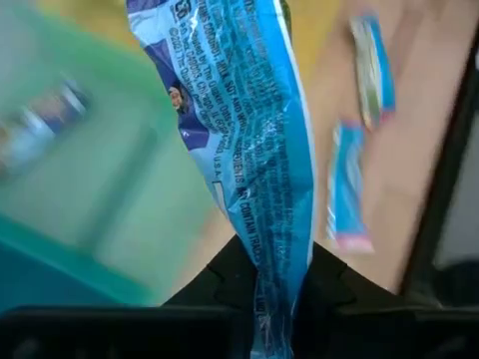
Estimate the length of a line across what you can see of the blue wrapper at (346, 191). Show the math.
Physical size ≈ 13.1 cm
Edge pixels: (342, 123), (351, 250)
Size in pixels = sqrt((351 - 342)^2 + (250 - 123)^2) = 127 px
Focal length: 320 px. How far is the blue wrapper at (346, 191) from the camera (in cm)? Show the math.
Distance from the camera = focal length * physical size / size in pixels = 320 * 13.1 / 127 = 33.0 cm
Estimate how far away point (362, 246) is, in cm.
31.6
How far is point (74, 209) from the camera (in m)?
0.314
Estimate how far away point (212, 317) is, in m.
0.035
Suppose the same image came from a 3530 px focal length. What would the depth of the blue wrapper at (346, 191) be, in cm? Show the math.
Distance from the camera = focal length * physical size / size in pixels = 3530 * 13.1 / 127 = 364.1 cm
